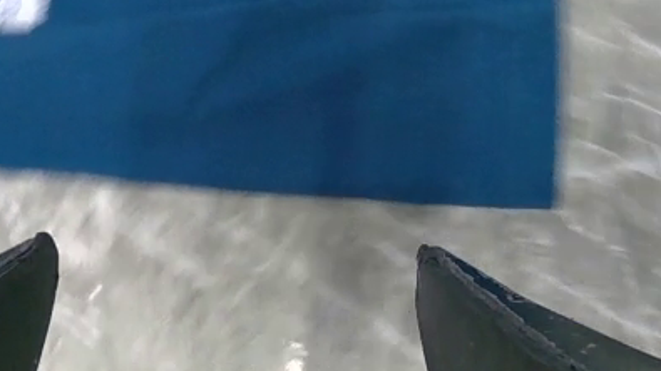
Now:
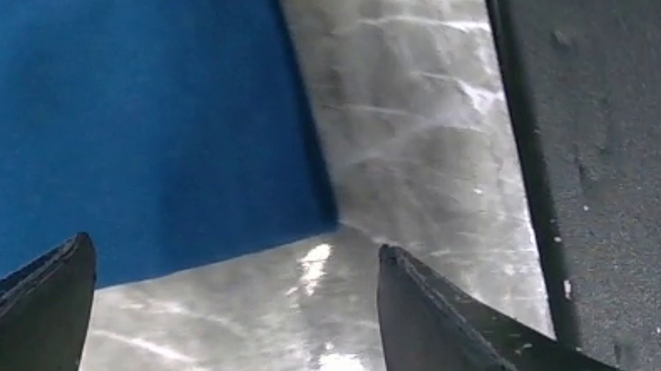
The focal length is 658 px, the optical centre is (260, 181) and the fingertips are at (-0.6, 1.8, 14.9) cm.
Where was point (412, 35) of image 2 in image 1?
[637, 113]
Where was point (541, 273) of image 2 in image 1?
out of view
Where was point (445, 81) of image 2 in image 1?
[652, 146]
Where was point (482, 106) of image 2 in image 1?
out of view
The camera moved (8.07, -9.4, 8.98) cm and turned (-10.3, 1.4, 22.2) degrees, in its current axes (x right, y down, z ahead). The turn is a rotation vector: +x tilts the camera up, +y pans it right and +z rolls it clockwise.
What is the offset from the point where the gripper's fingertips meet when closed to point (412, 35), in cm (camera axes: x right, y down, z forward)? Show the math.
Same point in image 1: (637, 113)
Lens distortion: small
With the camera's turn undone = (637, 113) rotated by (10.3, -1.4, -22.2) degrees = (558, -148)
Parallax in y = -148 - 35 = -183 px
Pixels from centre = -148 - 181 = -329 px
Depth = (focal length * move down - pixels from centre * move ahead) / parallax = (658 * (-9.4) - (-329) * 8.98) / (-183) = (-6185.2 - (-2954.42)) / (-183) = -3230.78 / (-183) = 17.7 cm
Right of the camera = (x - centre x) * depth / focal length = (412 - 260) * 17.7 / 658 = 4.1 cm
Down from the camera = (y - centre y) * depth / focal length = (35 - 181) * 17.7 / 658 = -3.9 cm
Offset = (right, down, depth) - fingertips = (4.1, -3.9, 17.7) - (-0.6, 1.8, 14.9) = (4.7, -5.7, 2.8) cm
Between the fingers? no
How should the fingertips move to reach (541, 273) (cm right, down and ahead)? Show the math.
Same point in image 1: out of view, so can't triangulate
Depth by eye: about 17.0 cm
Right of the camera = (x - centre x) * depth / focal length = (541 - 260) * 17.0 / 658 = 7.3 cm
Down from the camera = (y - centre y) * depth / focal length = (273 - 181) * 17.0 / 658 = 2.4 cm
Offset = (right, down, depth) - fingertips = (7.3, 2.4, 17.0) - (-0.6, 1.8, 14.9) = (7.9, 0.6, 2.1) cm
Between the fingers? no
